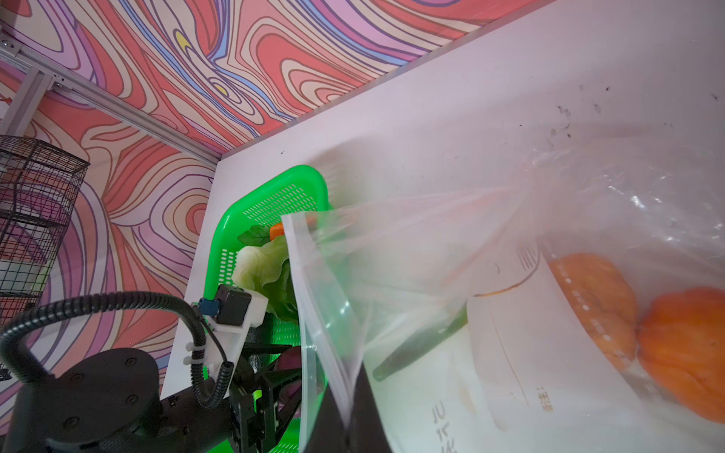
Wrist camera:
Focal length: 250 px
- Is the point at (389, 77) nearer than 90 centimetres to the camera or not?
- yes
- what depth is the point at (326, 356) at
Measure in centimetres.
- approximately 8.5 centimetres
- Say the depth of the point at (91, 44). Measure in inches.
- approximately 20.1 inches
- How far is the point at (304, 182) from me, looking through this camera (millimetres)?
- approximately 383 millimetres
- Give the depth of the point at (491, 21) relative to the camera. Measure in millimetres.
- approximately 388 millimetres
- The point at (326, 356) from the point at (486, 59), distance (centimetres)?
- approximately 43.3 centimetres
